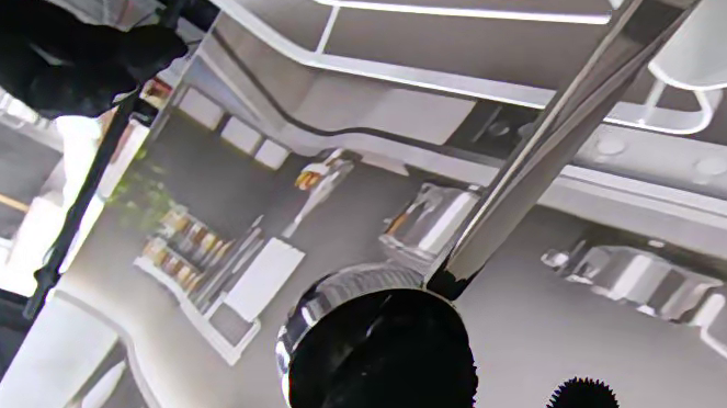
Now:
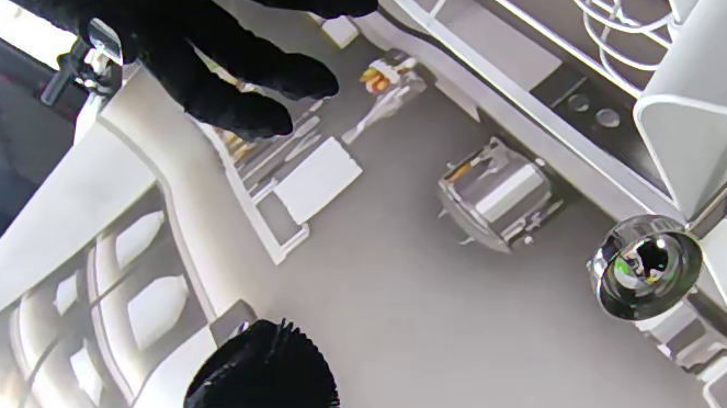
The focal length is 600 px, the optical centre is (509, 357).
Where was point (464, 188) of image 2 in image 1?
[404, 234]
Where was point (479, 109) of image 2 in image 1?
[407, 165]
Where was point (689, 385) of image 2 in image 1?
[684, 333]
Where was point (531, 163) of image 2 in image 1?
[465, 191]
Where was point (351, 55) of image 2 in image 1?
[285, 169]
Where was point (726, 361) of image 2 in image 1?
[717, 298]
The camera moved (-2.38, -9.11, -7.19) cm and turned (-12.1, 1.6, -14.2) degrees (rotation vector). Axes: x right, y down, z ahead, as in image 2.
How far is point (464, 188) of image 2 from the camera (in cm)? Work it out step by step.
In image 1: (404, 234)
Lens distortion: small
With the camera's turn undone = (404, 234) rotated by (12.1, -1.6, 14.2) degrees = (431, 67)
Disparity in y = 67 - 188 = -121 px
Pixels from centre = 67 - 357 = -290 px
Depth = (focal length * move down - pixels from centre * move ahead) / disparity = (600 * (-9.11) - (-290) * (-7.19)) / (-121) = (-5466 - 2085.1) / (-121) = -7551.1 / (-121) = 62.4 cm
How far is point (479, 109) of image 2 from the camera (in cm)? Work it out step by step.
In image 1: (407, 165)
Lens distortion: small
With the camera's turn undone = (407, 165) rotated by (12.1, -1.6, 14.2) degrees = (451, -12)
Disparity in y = -12 - 109 = -121 px
Pixels from centre = -12 - 357 = -369 px
Depth = (focal length * move down - pixels from centre * move ahead) / disparity = (600 * (-9.11) - (-369) * (-7.19)) / (-121) = (-5466 - 2653.11) / (-121) = -8119.11 / (-121) = 67.1 cm
